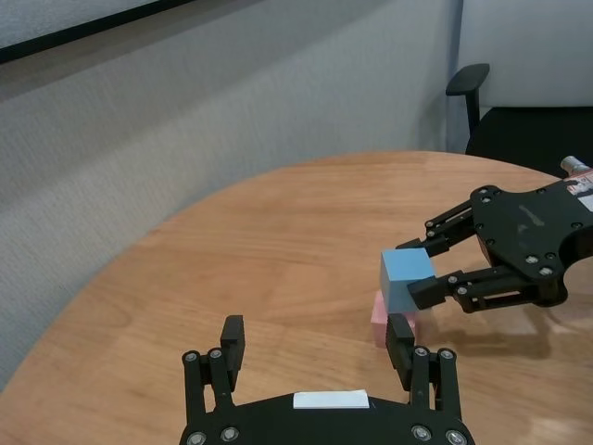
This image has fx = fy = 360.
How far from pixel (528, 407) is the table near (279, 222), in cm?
29.5
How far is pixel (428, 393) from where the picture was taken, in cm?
12.3
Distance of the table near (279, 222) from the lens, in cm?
43.9
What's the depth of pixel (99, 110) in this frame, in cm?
42.1
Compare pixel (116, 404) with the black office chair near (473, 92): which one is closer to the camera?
pixel (116, 404)
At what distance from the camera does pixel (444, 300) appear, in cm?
22.1
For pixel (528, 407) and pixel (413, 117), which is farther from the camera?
pixel (413, 117)
